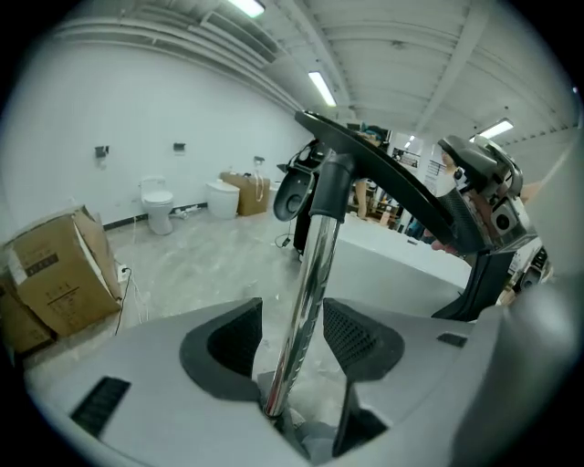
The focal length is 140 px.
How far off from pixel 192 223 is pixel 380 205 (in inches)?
161.34

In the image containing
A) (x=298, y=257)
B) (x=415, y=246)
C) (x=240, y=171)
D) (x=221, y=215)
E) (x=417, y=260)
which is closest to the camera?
(x=417, y=260)

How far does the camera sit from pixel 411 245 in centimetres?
93.1

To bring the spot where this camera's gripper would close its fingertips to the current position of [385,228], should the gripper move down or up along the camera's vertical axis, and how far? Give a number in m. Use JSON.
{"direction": "up", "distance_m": 0.080}

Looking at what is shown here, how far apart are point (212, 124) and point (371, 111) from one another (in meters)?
3.532

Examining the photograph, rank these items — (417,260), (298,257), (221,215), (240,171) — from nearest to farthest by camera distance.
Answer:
(417,260)
(298,257)
(221,215)
(240,171)

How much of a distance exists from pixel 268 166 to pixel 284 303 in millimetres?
3134

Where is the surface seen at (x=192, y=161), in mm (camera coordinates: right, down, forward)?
(-1568, -1071, 1713)

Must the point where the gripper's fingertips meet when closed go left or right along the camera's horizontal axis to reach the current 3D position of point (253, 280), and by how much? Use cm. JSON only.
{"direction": "left", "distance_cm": 33.7}

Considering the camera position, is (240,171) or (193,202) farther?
(240,171)

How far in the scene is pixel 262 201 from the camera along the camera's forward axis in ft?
7.932

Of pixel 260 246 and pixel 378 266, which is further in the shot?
pixel 260 246

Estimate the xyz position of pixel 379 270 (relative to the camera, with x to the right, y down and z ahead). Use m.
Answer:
(0.491, 0.227, 0.706)

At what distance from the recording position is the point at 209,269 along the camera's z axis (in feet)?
3.404

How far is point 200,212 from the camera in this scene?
2.000 meters

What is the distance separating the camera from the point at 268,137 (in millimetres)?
2784

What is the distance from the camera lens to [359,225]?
1066mm

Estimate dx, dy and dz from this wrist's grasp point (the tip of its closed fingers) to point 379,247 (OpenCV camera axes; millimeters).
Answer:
(503, 46, 640)

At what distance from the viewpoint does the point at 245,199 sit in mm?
2096

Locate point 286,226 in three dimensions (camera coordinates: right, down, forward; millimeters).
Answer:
(-109, -72, 2178)

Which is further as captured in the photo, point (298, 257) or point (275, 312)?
point (298, 257)

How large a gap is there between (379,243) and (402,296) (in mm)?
368

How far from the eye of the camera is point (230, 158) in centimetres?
225.5

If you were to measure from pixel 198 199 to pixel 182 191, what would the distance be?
314mm

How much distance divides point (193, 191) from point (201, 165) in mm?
433

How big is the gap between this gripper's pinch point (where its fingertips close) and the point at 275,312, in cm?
88.4

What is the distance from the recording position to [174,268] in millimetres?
926
